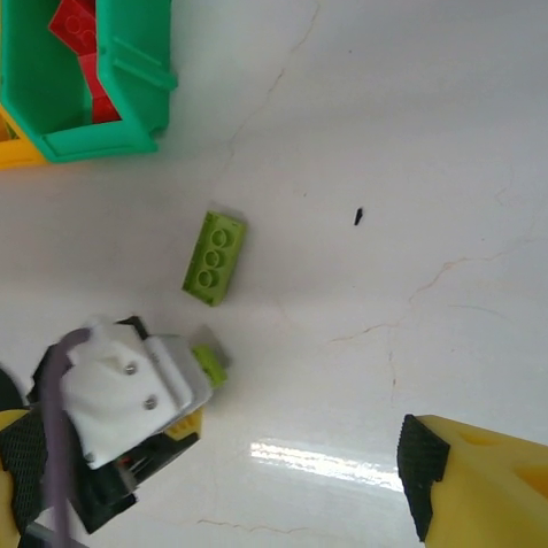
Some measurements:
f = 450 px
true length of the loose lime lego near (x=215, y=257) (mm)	66
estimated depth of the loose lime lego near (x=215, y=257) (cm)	33.2
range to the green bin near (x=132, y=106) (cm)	31.2
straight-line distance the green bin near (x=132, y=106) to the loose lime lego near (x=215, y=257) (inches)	4.8
